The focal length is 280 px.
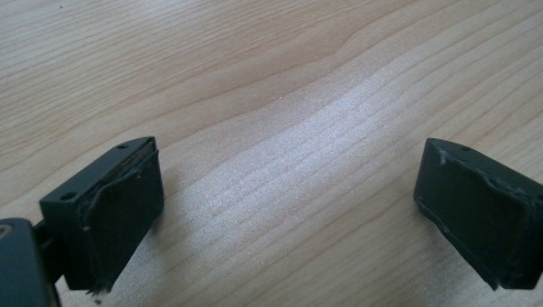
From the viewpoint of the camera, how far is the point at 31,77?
0.479ft

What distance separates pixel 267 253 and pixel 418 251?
0.065m

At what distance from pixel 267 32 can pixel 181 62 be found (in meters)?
0.050

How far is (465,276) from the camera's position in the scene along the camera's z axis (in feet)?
0.380

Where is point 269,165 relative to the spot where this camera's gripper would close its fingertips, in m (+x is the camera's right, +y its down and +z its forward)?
(-0.011, -0.002, 0.017)

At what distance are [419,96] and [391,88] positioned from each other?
0.58 inches

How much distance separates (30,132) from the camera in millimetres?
136

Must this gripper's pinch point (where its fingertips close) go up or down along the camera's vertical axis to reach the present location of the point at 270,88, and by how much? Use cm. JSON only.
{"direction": "up", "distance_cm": 4.1}

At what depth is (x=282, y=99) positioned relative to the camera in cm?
14.2

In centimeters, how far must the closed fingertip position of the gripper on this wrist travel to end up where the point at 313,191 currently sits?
1.9

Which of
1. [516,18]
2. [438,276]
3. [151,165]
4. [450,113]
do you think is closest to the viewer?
[151,165]

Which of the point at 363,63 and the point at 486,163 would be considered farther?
the point at 363,63

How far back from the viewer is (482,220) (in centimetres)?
7.2

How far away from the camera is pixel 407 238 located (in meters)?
0.121

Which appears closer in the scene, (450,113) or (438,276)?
(438,276)

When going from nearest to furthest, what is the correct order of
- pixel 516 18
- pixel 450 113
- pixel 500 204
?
pixel 500 204, pixel 450 113, pixel 516 18

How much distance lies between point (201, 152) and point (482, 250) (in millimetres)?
110

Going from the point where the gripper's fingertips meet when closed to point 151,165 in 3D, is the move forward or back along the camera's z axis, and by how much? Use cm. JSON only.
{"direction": "back", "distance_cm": 2.3}

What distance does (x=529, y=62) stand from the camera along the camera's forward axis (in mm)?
151

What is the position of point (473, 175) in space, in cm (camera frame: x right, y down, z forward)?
(5.4, 0.6, 7.4)

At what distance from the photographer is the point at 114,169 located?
0.074 m

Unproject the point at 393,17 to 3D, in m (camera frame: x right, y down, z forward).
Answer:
(0.071, -0.079, 0.160)

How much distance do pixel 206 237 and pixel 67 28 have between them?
14.3 cm

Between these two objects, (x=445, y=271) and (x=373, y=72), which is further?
(x=373, y=72)

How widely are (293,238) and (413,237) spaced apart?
52 millimetres

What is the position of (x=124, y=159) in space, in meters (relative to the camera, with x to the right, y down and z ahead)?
(-0.042, 0.002, 0.079)

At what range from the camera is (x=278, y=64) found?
0.149 metres
